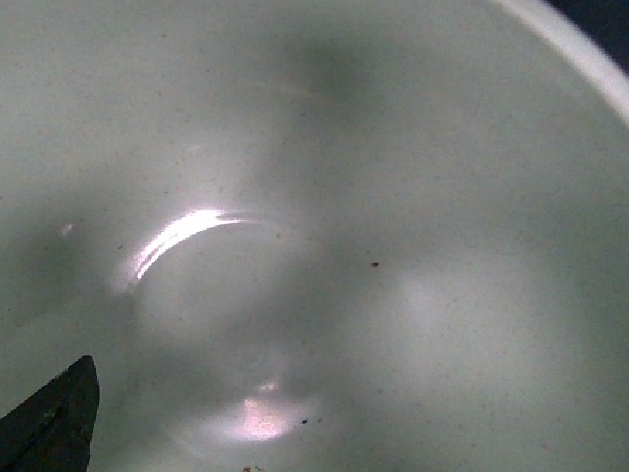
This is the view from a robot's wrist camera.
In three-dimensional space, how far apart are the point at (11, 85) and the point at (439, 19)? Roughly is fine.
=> 7 centimeters.
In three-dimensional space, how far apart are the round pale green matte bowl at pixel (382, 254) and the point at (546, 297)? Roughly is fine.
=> 3 centimeters.
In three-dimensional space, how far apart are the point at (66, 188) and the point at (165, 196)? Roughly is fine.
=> 2 centimeters.
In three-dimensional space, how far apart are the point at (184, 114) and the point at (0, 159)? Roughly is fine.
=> 3 centimeters.
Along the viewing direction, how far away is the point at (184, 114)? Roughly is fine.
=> 11 centimeters.
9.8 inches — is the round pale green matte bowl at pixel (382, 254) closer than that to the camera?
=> Yes.
